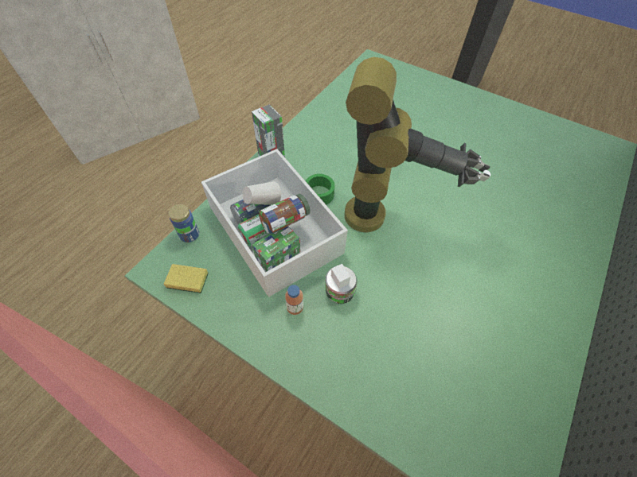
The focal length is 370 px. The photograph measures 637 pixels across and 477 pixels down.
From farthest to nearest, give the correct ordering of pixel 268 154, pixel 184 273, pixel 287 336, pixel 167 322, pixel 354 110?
pixel 167 322, pixel 268 154, pixel 184 273, pixel 287 336, pixel 354 110

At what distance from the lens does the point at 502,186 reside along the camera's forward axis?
1.279 metres

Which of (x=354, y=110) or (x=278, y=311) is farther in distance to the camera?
(x=278, y=311)

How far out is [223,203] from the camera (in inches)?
47.78

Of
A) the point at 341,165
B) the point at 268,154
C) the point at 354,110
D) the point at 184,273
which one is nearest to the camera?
the point at 354,110

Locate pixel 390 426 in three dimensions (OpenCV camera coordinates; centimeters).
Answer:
(16.5, 43.2, 85.7)

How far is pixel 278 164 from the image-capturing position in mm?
1228

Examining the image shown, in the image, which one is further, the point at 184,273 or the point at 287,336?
the point at 184,273

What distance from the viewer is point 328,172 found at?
1303 mm

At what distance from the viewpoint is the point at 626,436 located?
68.0cm

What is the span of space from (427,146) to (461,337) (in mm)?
500

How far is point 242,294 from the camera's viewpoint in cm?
103.6

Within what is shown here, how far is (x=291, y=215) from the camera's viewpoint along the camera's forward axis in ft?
3.369

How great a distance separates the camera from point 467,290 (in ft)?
3.462

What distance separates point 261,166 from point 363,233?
1.275 ft

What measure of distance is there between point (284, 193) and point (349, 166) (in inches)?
10.22

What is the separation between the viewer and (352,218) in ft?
3.766

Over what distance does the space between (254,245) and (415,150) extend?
0.490 meters

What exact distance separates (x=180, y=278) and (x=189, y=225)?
15.3 centimetres

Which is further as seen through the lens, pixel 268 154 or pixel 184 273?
pixel 268 154

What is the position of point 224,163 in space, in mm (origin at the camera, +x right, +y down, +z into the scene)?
(-647, -521, 2584)

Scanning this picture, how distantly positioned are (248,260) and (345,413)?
45.8 cm

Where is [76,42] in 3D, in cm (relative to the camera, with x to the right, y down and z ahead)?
(-132.8, -107.5, 204.5)
